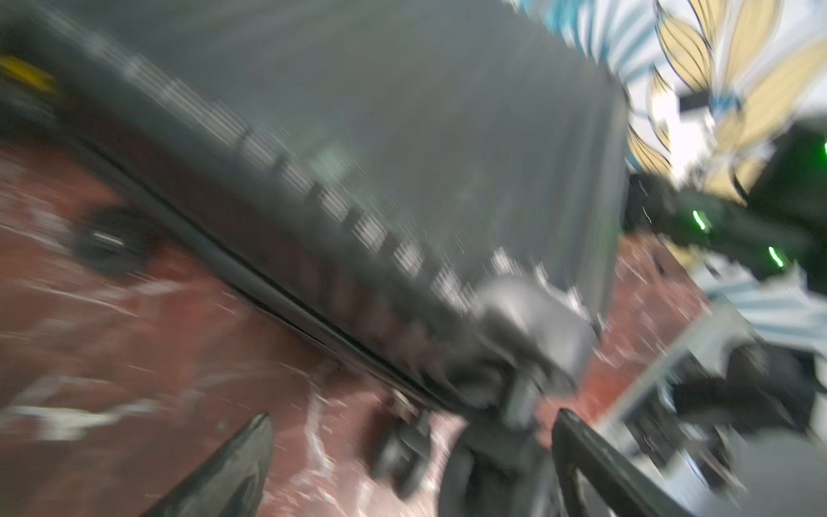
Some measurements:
1. Would you need to add to the black caster wheel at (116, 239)'s x-coordinate to reach the centre's x?
(A) yes
(B) no
A
2. In a 180-degree rotated copy of this photo, is the gripper to the right of the black caster wheel?
(A) no
(B) yes
A
